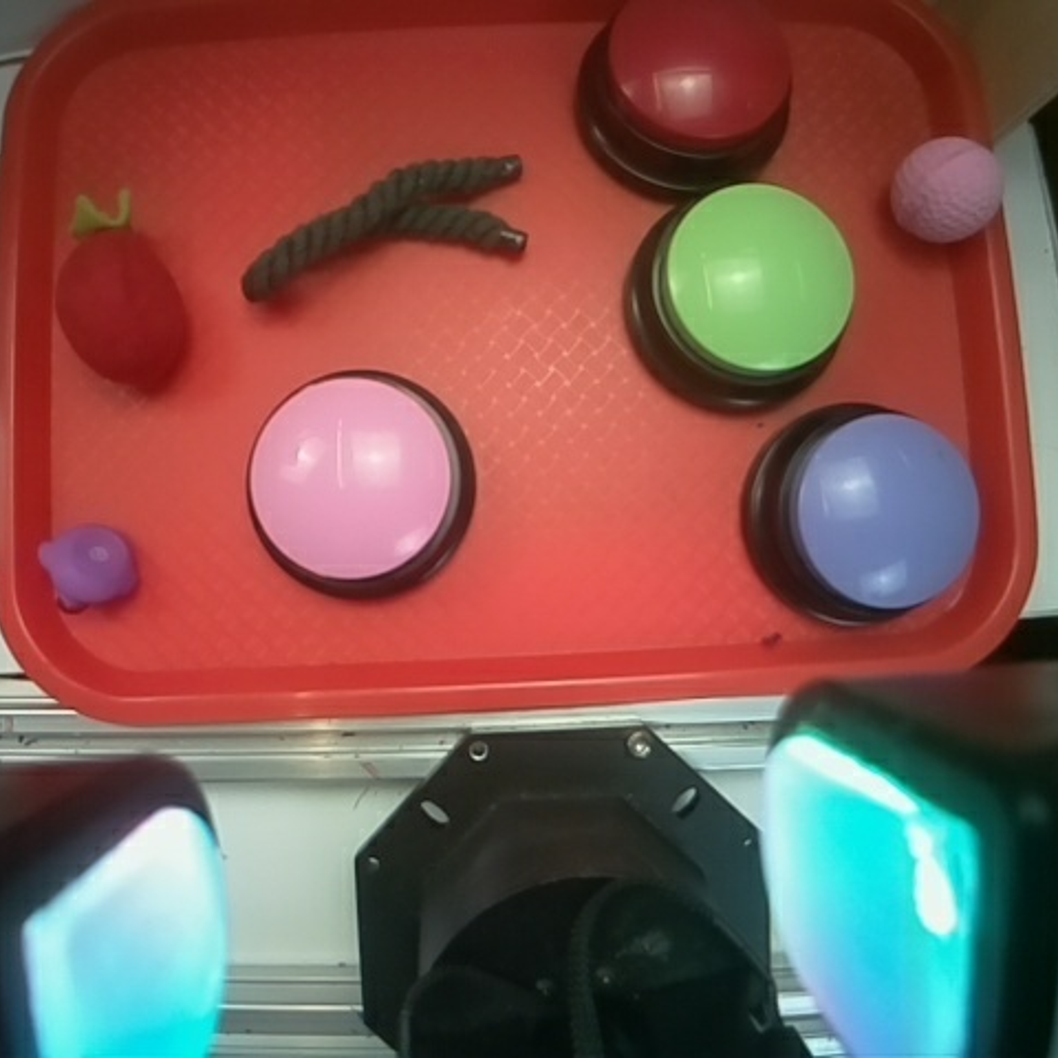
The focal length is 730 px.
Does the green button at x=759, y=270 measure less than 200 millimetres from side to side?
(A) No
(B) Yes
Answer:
B
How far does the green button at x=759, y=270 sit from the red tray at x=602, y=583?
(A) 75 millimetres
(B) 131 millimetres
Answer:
B
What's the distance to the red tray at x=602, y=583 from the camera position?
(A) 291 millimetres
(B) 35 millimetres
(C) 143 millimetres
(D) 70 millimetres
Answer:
A
